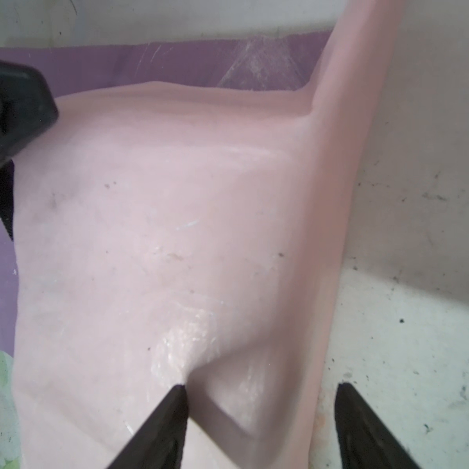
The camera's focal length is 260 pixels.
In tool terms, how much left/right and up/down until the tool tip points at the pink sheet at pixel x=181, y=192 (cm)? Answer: left by 3 centimeters, then up by 6 centimeters
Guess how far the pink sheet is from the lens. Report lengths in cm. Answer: 9 centimeters
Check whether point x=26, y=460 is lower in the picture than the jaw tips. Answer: yes
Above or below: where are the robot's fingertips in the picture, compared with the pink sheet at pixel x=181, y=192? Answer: below
